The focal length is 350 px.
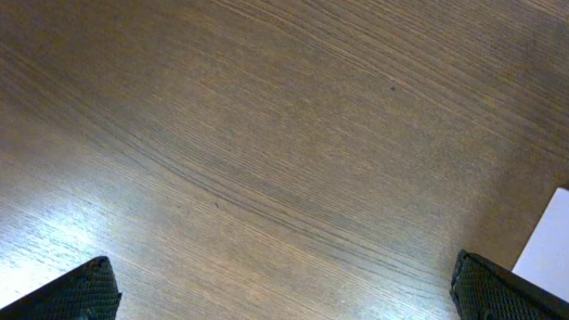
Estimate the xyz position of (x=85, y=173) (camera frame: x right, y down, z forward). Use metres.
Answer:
(-0.199, 0.013, 0.352)

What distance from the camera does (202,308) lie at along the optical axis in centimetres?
37.1

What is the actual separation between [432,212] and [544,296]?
10.68 inches

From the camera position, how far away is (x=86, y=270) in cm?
8.4

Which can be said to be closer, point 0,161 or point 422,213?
point 422,213

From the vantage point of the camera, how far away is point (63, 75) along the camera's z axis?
1.096 ft

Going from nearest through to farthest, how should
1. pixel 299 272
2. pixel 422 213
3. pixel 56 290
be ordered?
pixel 56 290 → pixel 422 213 → pixel 299 272

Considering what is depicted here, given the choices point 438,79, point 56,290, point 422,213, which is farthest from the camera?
point 422,213

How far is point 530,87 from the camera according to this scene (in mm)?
293

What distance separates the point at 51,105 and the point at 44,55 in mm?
47

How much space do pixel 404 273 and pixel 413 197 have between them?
0.077m

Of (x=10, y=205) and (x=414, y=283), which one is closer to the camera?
(x=414, y=283)

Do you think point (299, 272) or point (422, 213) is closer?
point (422, 213)

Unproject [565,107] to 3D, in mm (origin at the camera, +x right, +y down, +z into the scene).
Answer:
(241, -45, 294)

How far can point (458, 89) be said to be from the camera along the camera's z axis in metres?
0.300

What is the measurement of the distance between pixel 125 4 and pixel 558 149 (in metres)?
0.406

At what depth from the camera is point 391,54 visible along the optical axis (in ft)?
0.983

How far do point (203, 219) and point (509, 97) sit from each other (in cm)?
30.1

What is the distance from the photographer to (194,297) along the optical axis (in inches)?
14.53

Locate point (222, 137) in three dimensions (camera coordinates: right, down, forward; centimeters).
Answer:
(-5.8, -2.1, 33.0)

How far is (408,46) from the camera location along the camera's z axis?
29.7 centimetres

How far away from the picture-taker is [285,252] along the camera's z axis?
348 mm

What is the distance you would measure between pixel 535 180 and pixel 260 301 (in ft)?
0.929
